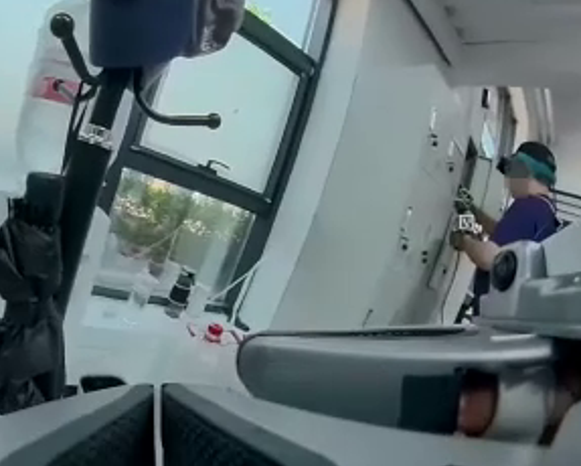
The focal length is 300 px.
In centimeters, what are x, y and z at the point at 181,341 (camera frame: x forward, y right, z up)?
(105.7, -38.3, -41.3)

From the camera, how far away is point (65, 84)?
0.491m

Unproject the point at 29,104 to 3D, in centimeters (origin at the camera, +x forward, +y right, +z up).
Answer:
(47.8, -55.0, 30.8)

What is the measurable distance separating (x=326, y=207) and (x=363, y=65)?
781 mm

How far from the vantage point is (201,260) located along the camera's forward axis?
1578 millimetres

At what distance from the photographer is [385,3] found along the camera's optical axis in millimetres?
1700

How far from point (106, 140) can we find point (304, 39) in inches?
72.80

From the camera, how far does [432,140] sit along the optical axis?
1.363 meters

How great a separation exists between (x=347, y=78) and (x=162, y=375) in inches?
65.88

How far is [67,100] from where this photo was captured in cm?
50.0

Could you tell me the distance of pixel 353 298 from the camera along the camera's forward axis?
132.6cm

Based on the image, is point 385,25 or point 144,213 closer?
point 144,213

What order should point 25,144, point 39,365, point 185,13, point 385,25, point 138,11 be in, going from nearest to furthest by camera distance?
1. point 39,365
2. point 138,11
3. point 185,13
4. point 25,144
5. point 385,25

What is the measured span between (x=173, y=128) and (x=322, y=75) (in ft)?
3.094

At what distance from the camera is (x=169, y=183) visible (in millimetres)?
1312

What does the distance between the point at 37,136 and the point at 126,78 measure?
16.37 inches

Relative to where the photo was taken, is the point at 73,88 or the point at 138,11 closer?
the point at 138,11

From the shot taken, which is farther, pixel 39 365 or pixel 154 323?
pixel 154 323

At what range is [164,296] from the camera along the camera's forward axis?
137.1 centimetres

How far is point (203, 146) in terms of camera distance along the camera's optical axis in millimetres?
1397

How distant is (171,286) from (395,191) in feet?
3.594

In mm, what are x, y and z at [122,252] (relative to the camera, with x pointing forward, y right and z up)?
(1231, -743, -90)

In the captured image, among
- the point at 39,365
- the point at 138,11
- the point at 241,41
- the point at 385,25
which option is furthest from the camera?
the point at 385,25
